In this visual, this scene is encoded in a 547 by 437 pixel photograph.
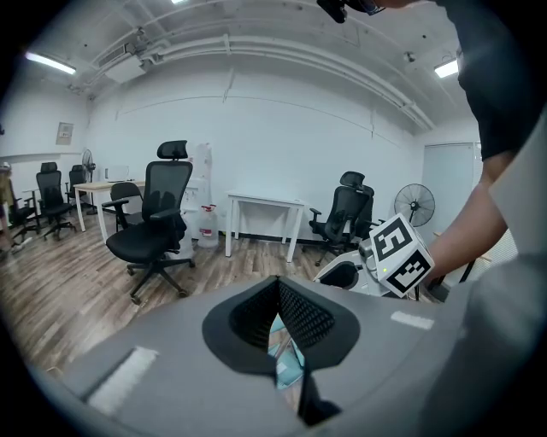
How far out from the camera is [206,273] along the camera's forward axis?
3.618ft

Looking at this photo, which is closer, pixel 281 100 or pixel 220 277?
pixel 220 277

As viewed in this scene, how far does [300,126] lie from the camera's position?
156.7cm

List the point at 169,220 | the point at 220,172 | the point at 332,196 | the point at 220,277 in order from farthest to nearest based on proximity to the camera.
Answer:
the point at 332,196, the point at 220,172, the point at 220,277, the point at 169,220

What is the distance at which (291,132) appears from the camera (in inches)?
62.34

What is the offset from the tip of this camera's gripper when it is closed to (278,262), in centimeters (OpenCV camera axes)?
(3.9, 49.9, 137.2)

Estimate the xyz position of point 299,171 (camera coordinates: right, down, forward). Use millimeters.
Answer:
(354, -621, 1739)

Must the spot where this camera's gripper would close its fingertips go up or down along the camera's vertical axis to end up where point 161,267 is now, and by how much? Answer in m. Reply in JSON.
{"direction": "down", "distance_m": 0.375}

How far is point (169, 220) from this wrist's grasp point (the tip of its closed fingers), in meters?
0.918

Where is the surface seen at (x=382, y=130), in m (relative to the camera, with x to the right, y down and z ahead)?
(1.910, -1.524, 1.622)

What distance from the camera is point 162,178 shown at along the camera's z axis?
0.883 metres

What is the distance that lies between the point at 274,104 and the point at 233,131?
69.0cm

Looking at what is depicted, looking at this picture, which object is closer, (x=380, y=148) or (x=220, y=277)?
(x=220, y=277)

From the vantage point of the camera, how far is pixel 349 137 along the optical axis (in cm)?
164.3

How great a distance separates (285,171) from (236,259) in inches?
51.08

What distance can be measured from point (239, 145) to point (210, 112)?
68.5 centimetres

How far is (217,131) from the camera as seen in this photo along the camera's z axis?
4.922 ft

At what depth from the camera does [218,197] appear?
175.6 centimetres

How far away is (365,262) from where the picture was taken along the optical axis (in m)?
0.177

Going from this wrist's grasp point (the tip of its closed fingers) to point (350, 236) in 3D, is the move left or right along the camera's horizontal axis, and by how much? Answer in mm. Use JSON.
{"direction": "right", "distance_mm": 901}

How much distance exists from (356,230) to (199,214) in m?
2.203

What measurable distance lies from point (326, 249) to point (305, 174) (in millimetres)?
1105

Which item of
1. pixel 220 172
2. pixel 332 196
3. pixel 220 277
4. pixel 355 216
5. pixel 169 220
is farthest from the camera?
pixel 332 196

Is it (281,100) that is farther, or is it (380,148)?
(380,148)

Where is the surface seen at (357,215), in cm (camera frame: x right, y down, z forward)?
(100.6, -0.7, 140.3)

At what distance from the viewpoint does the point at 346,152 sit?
1.699m

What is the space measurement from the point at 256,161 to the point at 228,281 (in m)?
1.472
